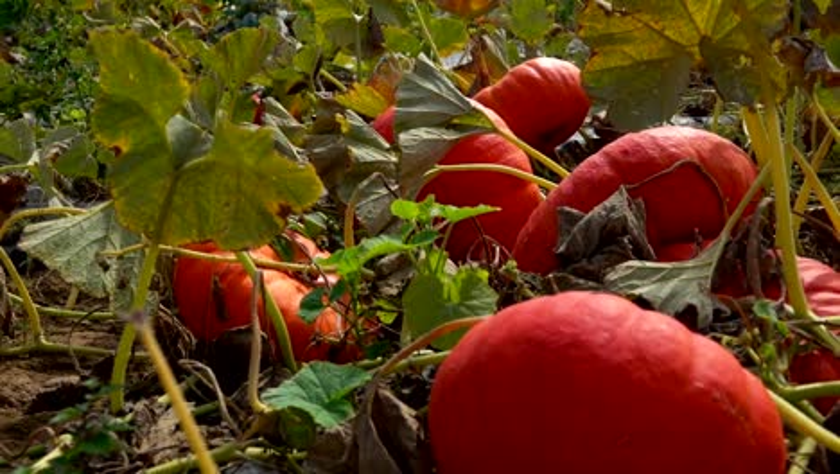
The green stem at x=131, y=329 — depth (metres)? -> 2.438
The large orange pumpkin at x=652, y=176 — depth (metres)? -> 2.740
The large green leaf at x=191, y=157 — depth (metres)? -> 2.352
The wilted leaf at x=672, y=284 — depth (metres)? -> 2.413
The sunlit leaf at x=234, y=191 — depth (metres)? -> 2.383
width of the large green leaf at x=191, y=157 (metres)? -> 0.251
